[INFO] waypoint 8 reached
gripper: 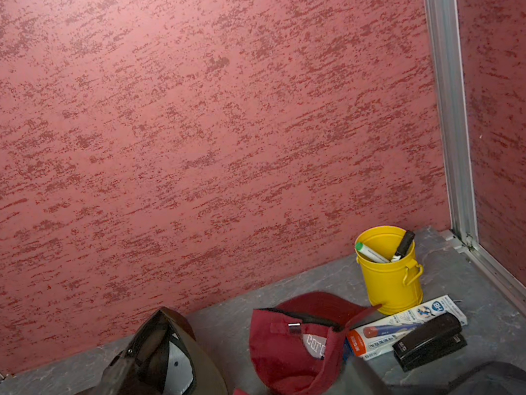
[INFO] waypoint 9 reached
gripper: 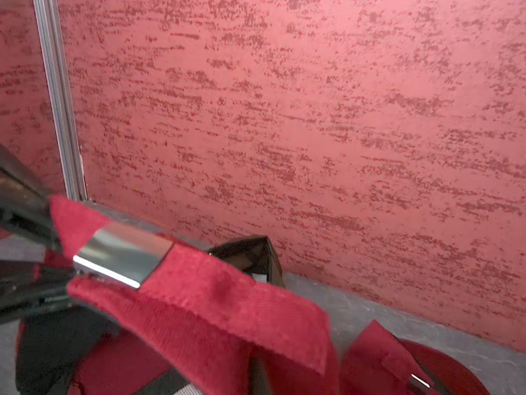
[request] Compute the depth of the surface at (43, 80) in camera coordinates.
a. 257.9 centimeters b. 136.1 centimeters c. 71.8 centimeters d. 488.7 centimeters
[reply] c.
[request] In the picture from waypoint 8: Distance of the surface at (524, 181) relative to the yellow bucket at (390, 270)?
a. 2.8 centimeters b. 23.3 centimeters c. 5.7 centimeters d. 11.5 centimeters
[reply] b.
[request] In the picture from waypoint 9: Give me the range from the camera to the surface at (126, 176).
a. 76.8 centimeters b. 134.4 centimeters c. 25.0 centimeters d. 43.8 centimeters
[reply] a.
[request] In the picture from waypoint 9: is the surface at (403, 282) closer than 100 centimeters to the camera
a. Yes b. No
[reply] a.
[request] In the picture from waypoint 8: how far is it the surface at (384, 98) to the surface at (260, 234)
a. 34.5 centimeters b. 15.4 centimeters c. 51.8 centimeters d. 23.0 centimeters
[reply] a.
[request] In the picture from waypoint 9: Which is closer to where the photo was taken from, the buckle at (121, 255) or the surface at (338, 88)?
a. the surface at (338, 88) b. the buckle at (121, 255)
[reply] b.
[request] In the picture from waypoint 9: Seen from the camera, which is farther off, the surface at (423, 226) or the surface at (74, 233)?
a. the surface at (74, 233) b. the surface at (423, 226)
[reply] b.
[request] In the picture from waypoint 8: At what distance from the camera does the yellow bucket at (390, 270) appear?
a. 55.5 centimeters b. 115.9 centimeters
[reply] a.
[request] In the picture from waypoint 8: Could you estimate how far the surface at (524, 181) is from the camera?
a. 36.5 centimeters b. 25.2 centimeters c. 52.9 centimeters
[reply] c.
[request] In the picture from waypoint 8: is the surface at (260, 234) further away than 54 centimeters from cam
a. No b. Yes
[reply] b.
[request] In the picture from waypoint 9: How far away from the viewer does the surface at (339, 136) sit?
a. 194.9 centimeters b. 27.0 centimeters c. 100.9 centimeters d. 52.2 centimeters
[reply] d.
